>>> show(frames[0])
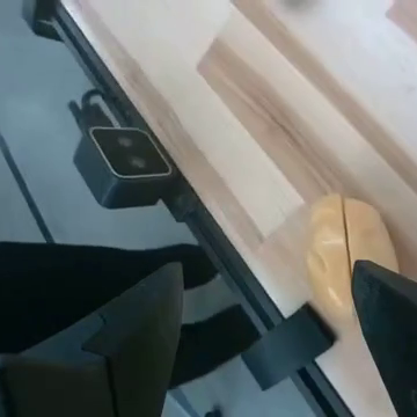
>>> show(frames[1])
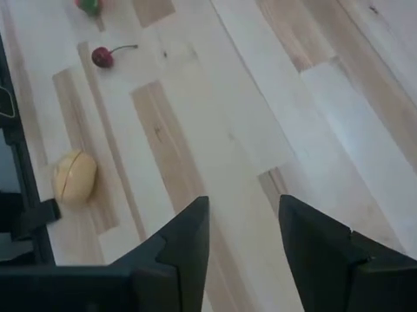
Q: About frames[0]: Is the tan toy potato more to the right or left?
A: Right
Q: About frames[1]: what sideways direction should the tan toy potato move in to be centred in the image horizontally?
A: Right
